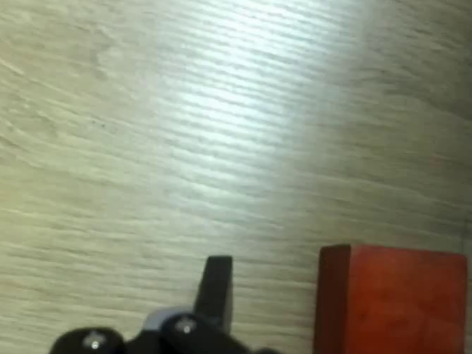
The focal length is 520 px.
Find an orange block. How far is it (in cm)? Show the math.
Location: (404, 311)
Endpoints: (315, 312), (465, 320)
Span in pixels = sqrt((465 - 315)^2 + (320 - 312)^2) = 150 px
Physical span: about 5.2 cm
Distance from the camera = focal length * physical span / span in pixels = 520 * 5.2 / 150 = 18.0 cm
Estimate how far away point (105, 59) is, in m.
0.20
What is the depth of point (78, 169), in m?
0.20
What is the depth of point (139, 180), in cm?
19.9
